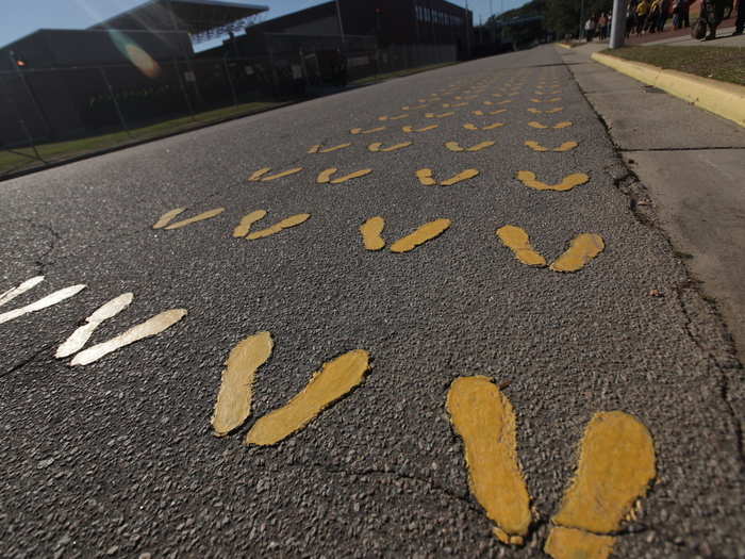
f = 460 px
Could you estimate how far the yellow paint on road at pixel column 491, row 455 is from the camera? The depth is 64.3 centimeters.
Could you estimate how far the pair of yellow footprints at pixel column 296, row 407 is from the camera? The depth is 72.2 centimeters.
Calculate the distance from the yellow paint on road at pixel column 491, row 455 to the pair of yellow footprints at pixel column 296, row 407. Approximately 30.2 centimeters.
